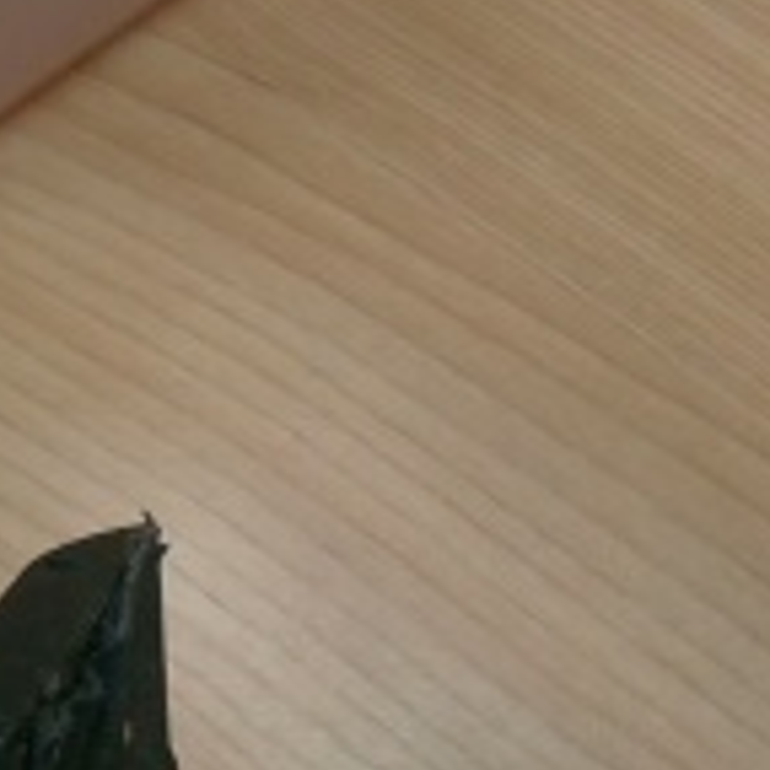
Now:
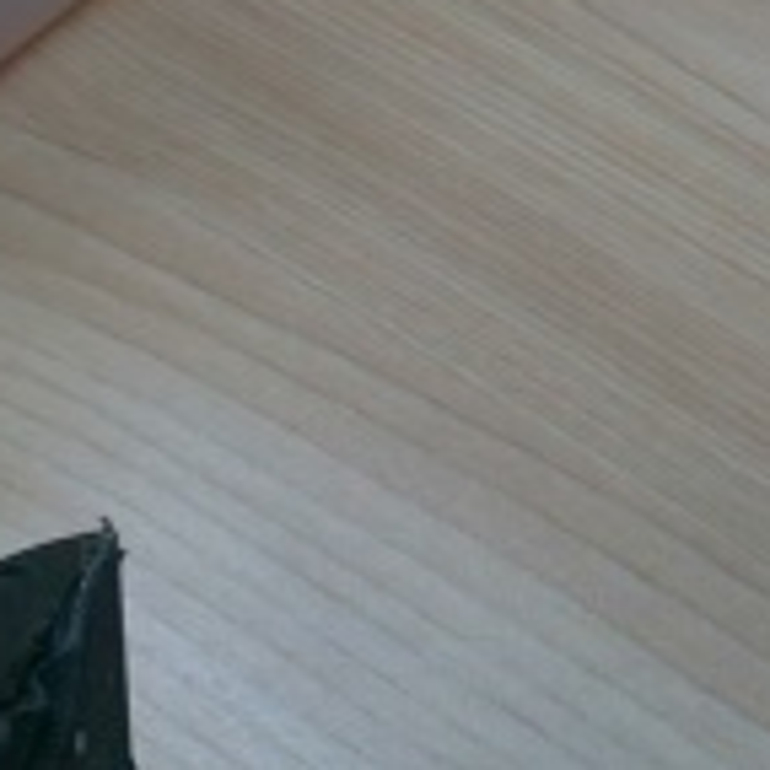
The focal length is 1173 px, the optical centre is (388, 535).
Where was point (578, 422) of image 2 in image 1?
[749, 388]
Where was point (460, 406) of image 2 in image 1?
[631, 363]
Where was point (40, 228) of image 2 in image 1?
[215, 153]
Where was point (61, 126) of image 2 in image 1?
[238, 54]
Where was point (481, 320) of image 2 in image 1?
[654, 278]
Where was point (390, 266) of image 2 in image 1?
[564, 218]
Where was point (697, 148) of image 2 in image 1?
out of view
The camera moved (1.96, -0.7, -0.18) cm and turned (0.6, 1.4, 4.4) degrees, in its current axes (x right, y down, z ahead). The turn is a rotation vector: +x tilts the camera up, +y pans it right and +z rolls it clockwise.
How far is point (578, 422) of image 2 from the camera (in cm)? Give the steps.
In image 1: (749, 388)
Lens distortion: small
With the camera's turn undone = (749, 388) rotated by (-0.6, -1.4, -4.4) degrees = (706, 376)
Shift in x = 706 − 578 = 128 px
Pixels from centre = 706 − 388 = 318 px
Depth = (focal length × move right − pixels from centre × move ahead) ÷ shift = (1173 × 1.96 − 318 × (-0.18)) ÷ 128 = (2299.08 − (-57.24)) ÷ 128 = 2356.32 ÷ 128 = 18.4 cm
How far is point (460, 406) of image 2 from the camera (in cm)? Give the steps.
In image 1: (631, 363)
Lens distortion: small
With the camera's turn undone = (631, 363) rotated by (-0.6, -1.4, -4.4) degrees = (588, 359)
Shift in x = 588 − 460 = 128 px
Pixels from centre = 588 − 388 = 200 px
Depth = (focal length × move right − pixels from centre × move ahead) ÷ shift = (1173 × 1.96 − 200 × (-0.18)) ÷ 128 = (2299.08 − (-36)) ÷ 128 = 2335.08 ÷ 128 = 18.2 cm
